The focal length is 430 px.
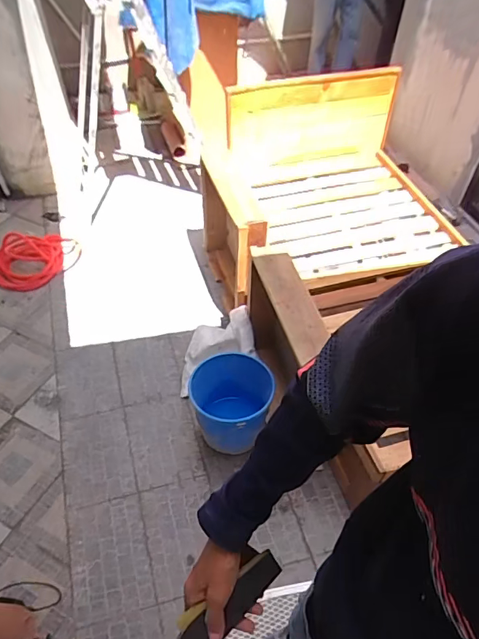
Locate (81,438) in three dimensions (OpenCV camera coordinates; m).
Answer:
(-0.703, 0.535, 1.847)

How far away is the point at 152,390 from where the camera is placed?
6.690ft

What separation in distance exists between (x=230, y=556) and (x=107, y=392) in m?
1.69

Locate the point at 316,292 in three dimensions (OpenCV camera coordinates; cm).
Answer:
(32.9, -9.8, 192.4)

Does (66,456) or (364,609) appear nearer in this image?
(364,609)

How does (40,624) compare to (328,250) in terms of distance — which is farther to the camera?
(328,250)

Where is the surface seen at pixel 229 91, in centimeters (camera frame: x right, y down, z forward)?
(-5.2, -110.8, 243.9)

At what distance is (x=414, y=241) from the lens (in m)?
2.13

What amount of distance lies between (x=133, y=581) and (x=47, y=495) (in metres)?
0.51

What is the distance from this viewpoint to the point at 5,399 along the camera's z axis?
198.4 cm

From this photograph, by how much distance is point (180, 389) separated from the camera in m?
2.01

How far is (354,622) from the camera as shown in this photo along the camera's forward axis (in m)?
0.38

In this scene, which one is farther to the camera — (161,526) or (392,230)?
(392,230)

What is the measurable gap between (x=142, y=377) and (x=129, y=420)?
0.794ft

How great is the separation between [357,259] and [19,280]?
1.84m

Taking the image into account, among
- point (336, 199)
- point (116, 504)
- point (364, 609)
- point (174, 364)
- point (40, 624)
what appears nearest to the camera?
point (364, 609)

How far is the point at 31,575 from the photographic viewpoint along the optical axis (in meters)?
1.42

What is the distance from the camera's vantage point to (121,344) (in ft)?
7.15

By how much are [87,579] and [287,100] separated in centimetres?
230.0

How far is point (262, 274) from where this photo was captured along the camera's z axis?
5.509ft

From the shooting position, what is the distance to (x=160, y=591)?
55.27 inches

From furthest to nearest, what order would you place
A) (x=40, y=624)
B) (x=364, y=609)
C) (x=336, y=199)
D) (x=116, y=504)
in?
(x=336, y=199)
(x=116, y=504)
(x=40, y=624)
(x=364, y=609)

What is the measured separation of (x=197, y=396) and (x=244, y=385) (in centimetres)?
19.4
